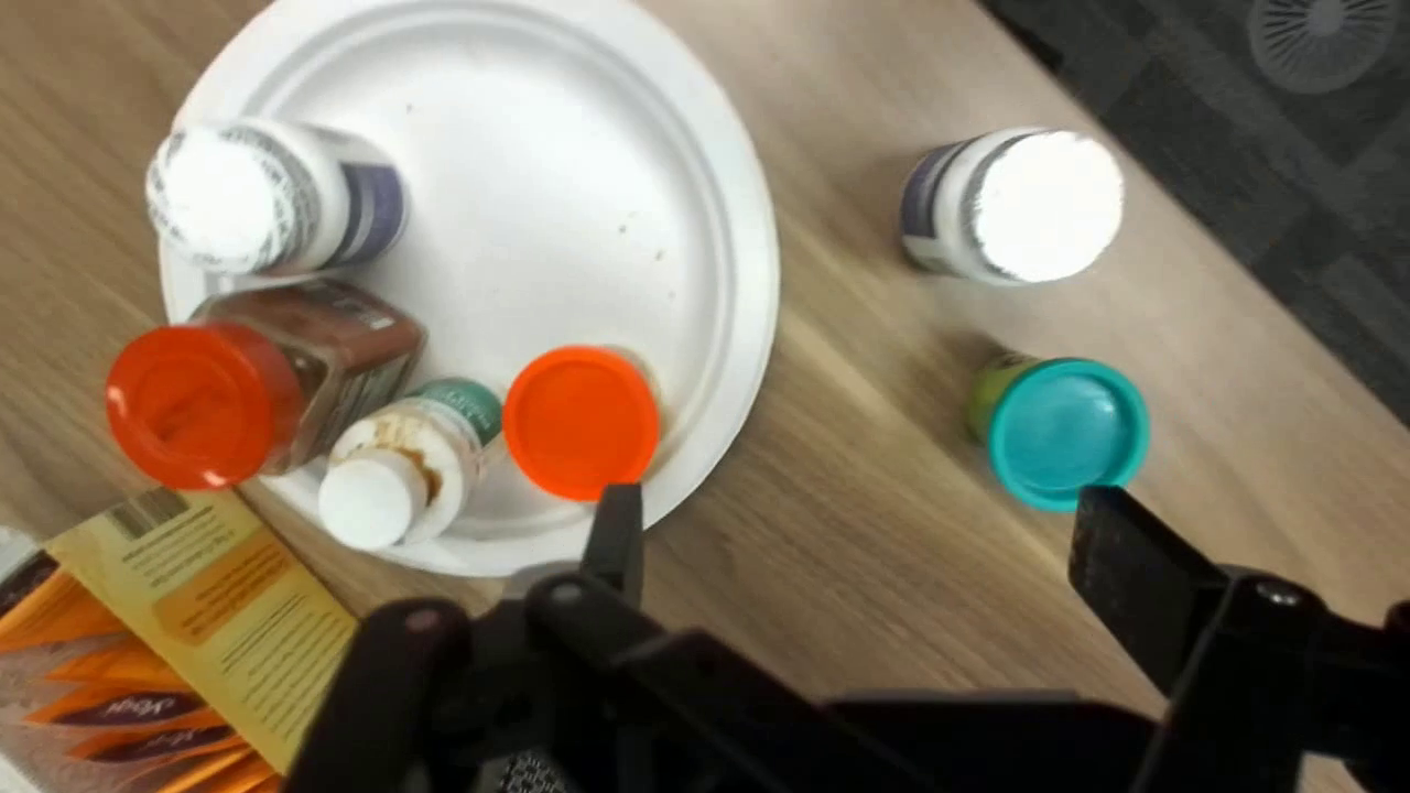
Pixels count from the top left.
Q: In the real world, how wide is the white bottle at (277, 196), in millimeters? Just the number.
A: 43
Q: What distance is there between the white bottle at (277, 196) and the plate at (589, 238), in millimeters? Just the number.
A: 110
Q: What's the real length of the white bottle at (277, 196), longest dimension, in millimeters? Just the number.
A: 84
